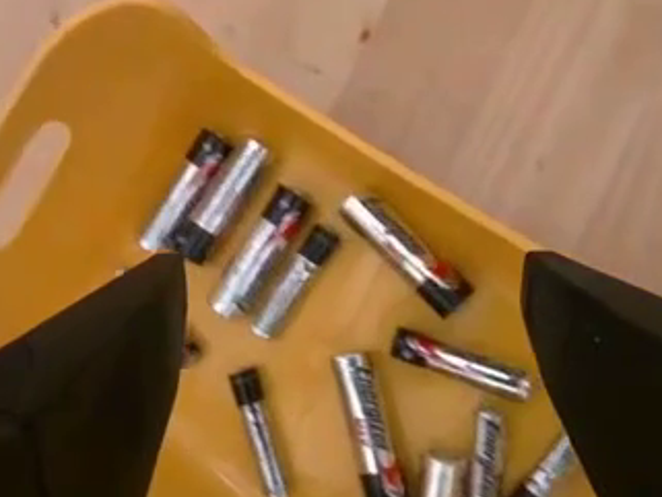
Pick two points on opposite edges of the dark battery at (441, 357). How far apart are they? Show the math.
True size: about 4.0 cm
Edges: (392, 340), (530, 389)
Apparent size = sqrt((530 - 392)^2 + (389 - 340)^2) = 146 px
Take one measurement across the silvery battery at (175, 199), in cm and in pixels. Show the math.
True size: about 4.6 cm
Edges: (143, 248), (218, 137)
Apparent size = sqrt((218 - 143)^2 + (248 - 137)^2) = 134 px
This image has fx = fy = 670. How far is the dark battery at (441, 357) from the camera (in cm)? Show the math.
Distance = focal length * true size / apparent size = 670 * 4.0 / 146 = 18.4 cm
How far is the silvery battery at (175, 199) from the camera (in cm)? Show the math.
Distance = focal length * true size / apparent size = 670 * 4.6 / 134 = 23.0 cm
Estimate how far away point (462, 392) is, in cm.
20.1
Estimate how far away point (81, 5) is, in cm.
28.0
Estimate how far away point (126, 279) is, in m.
0.09
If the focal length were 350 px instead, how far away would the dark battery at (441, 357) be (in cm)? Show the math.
Distance = focal length * true size / apparent size = 350 * 4.0 / 146 = 9.6 cm
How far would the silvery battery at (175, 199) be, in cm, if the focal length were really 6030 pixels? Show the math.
Distance = focal length * true size / apparent size = 6030 * 4.6 / 134 = 207.0 cm
